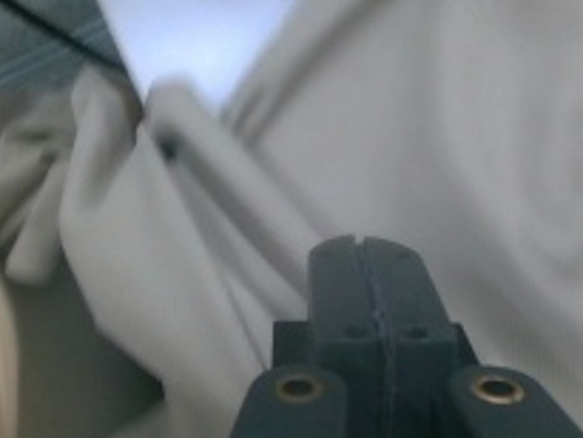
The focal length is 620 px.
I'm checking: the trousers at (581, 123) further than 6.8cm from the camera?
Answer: yes
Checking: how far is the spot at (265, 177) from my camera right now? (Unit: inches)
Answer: It's 6.7in away.
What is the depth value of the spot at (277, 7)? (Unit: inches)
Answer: The camera is 8.4in from the spot at (277, 7).
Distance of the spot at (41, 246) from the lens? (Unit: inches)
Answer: 10.6in from the camera.
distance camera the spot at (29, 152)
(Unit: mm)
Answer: Its depth is about 287mm.
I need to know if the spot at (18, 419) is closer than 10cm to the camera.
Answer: no
